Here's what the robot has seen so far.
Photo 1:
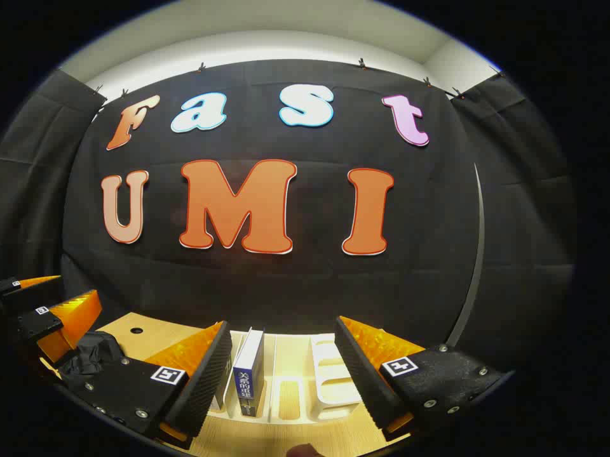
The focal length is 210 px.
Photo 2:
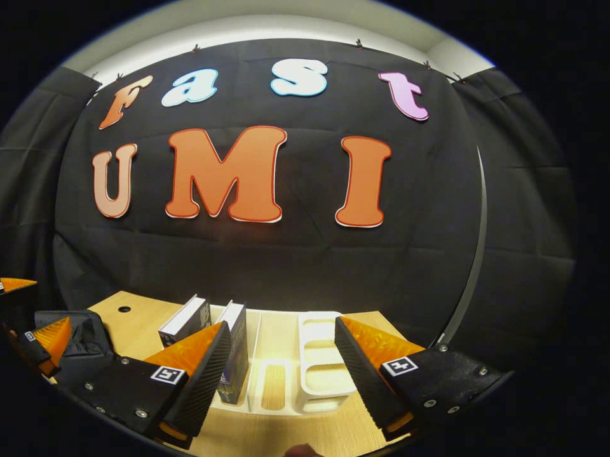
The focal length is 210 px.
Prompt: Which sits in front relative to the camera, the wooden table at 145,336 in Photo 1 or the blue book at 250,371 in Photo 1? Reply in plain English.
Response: Should be the blue book.

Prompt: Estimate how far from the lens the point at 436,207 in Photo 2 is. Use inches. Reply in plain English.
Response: 22.9 inches or so.

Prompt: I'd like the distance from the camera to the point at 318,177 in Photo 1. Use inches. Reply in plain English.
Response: It's about 21.5 inches away.

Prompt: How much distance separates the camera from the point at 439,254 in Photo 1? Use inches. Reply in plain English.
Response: The depth is 24.9 inches.

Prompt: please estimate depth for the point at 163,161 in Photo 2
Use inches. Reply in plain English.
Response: It's about 18.1 inches away.

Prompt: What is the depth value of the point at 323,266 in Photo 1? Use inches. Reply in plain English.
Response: Around 23.2 inches.

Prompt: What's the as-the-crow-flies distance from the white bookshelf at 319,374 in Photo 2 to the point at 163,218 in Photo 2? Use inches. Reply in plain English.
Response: About 23.9 inches apart.

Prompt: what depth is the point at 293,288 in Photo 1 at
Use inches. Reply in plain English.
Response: Looks like 23.4 inches.

